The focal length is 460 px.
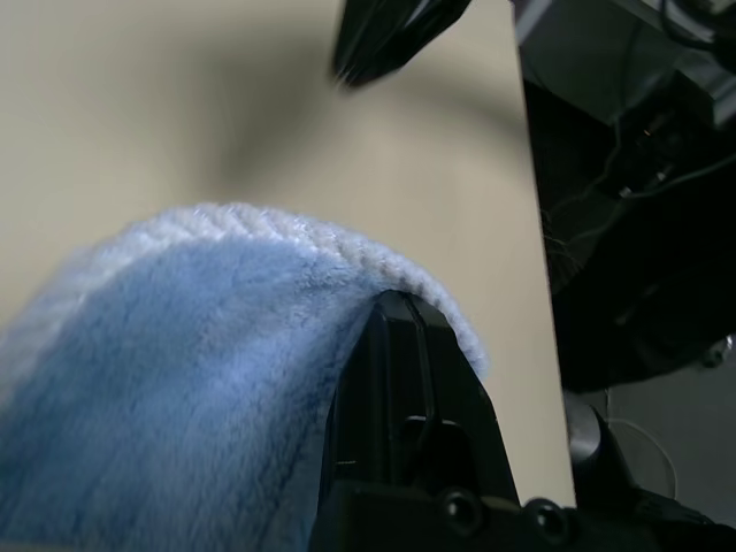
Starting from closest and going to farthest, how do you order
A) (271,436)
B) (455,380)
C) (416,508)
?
(416,508)
(455,380)
(271,436)

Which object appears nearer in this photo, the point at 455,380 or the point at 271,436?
the point at 455,380

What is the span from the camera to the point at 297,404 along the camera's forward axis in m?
0.13

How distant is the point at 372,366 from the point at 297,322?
0.05m

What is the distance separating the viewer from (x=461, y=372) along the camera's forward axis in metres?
0.10

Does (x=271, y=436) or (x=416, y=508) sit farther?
(x=271, y=436)

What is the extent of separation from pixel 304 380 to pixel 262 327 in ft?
0.07

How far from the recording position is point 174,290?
134mm

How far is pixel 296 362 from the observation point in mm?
136

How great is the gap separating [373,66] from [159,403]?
12.1 centimetres

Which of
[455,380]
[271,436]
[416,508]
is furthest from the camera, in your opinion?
[271,436]

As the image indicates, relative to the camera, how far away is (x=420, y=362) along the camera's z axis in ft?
0.32

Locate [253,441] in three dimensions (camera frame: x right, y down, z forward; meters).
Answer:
(-0.032, 0.046, 0.128)

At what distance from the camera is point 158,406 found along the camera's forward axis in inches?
5.14

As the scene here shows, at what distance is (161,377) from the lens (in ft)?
0.43

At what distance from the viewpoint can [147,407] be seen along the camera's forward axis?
131 mm

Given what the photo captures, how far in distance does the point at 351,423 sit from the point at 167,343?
0.240ft

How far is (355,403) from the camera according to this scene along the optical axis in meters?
0.09

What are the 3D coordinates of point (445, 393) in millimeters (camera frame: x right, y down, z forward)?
(15, 23, 89)

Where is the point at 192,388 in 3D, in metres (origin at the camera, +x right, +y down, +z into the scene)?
(-0.051, 0.032, 0.132)

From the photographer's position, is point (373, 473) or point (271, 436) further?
point (271, 436)

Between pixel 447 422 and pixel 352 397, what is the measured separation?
20 mm

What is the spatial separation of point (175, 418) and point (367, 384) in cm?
7.0
